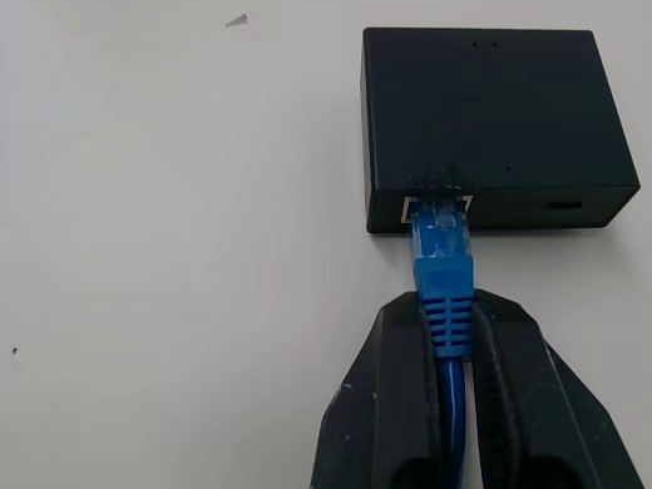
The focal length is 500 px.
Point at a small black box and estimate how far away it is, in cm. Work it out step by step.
Pixel: (497, 118)
Endpoints: (364, 130), (619, 123)
Span in the image = sqrt((619 - 364)^2 + (130 - 123)^2) = 255 px
Physical span ≈ 5.5 cm
Depth = focal length * physical span / span in the image = 500 * 5.5 / 255 = 10.8 cm
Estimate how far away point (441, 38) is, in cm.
10.9
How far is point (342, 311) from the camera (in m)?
0.11
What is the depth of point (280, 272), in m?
0.11
